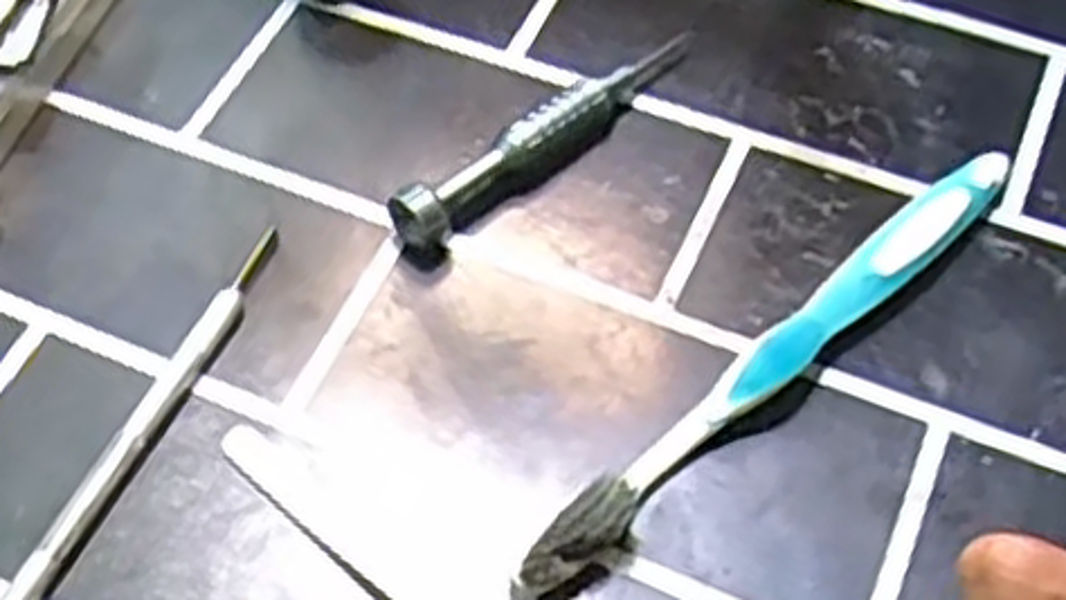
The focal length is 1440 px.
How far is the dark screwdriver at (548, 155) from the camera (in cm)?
41.9
